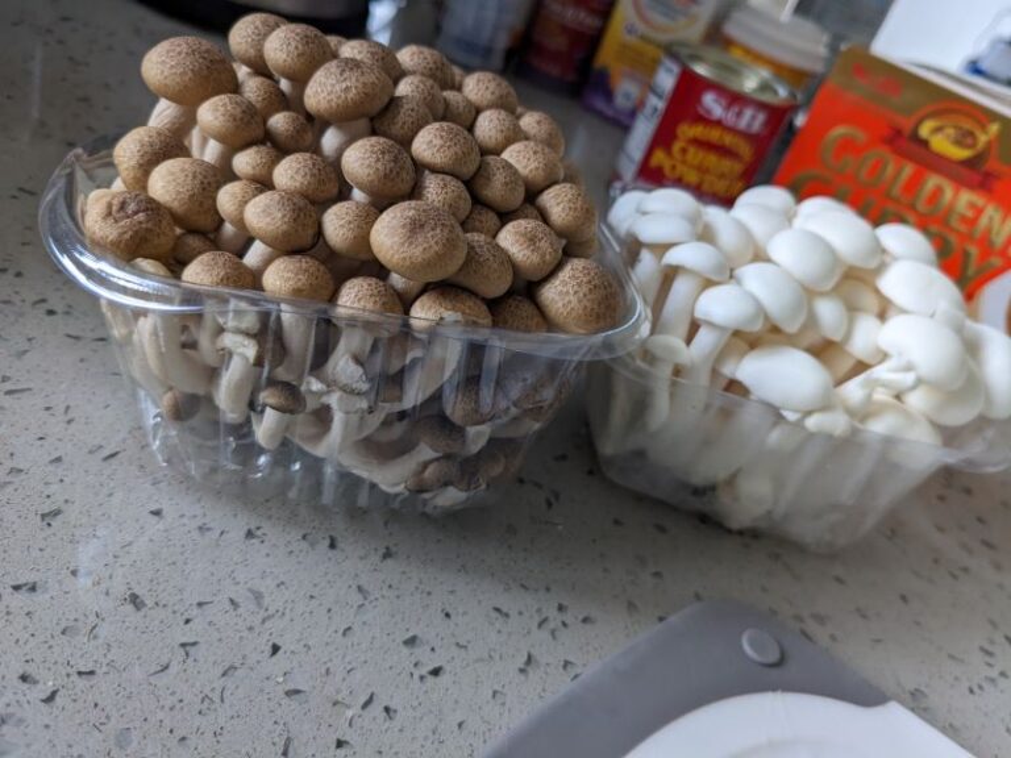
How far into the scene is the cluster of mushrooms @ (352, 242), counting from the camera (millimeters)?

267 mm.

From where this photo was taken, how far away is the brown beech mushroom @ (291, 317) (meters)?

0.265 m.

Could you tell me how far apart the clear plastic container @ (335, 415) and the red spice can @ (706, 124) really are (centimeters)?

23.7 cm.

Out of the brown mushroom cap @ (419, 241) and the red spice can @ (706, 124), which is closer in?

The brown mushroom cap.

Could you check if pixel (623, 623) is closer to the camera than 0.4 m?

Yes.

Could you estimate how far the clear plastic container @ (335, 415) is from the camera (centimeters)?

28.4 cm.

